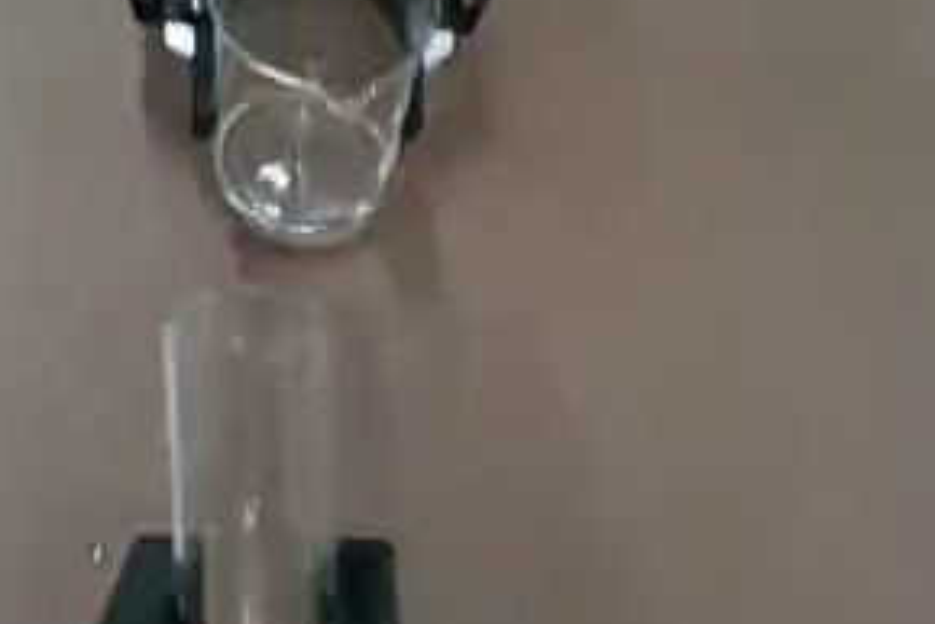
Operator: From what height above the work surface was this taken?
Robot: approximately 0.394m
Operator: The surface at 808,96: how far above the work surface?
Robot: approximately 0.000m
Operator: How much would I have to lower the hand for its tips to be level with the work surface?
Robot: approximately 0.238m
